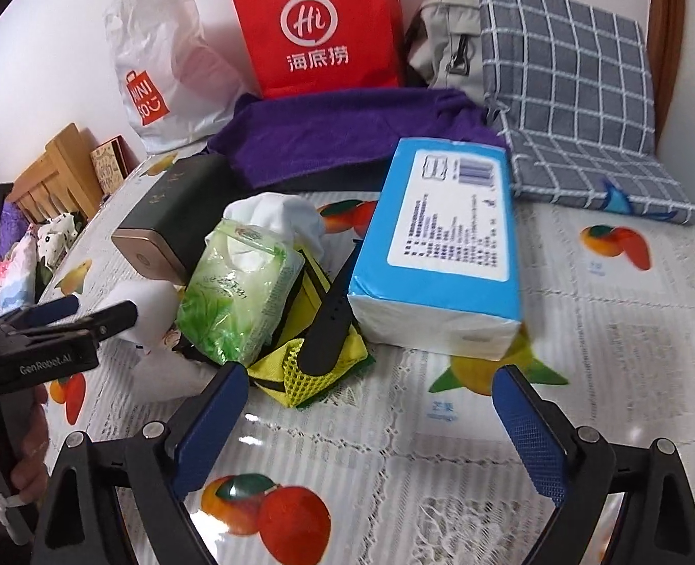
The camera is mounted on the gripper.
* **dist the surface at (197, 47) to the surface at (448, 340) (centimeters):** 52.9
* **3D dist the surface at (478, 400) to the surface at (334, 435) (centimeters):** 8.6
* **lens-to-surface at (478, 400) distance (centimeters):** 16.1
* **the surface at (334, 435)/the surface at (426, 111) closer to camera:** surface at (334, 435)
* **camera range to the surface at (448, 340) (centimeters):** 16.7
* **nearest to cam (the surface at (441, 182)|the surface at (197, 47)):** surface at (441, 182)
* **the surface at (212, 268) depth estimate (centimeters):** 17.0
* **the surface at (212, 268) distance from the surface at (426, 111) (centimeters):** 35.7
